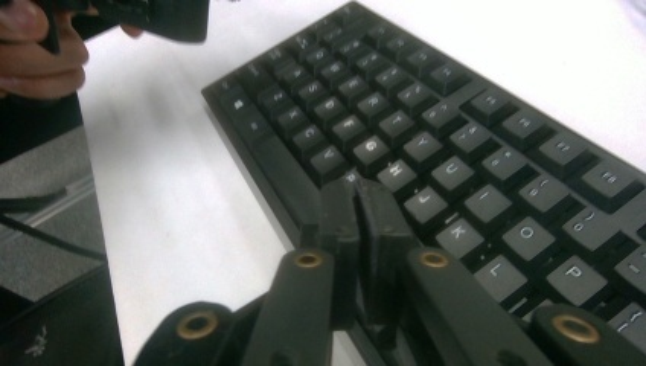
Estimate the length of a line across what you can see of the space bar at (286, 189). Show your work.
Actual size ≈ 2.3 cm
Opposite edges: (269, 200), (308, 177)
Size in the image = √((308 − 269)² + (200 − 177)²) = 45 px
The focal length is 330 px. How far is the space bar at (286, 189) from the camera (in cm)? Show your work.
Depth = focal length × actual size ÷ size in the image = 330 × 2.3 ÷ 45 = 16.9 cm
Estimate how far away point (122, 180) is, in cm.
21.1
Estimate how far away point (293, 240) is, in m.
0.143
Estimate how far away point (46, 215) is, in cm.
108.6
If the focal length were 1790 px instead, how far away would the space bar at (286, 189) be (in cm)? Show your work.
Depth = focal length × actual size ÷ size in the image = 1790 × 2.3 ÷ 45 = 91.5 cm
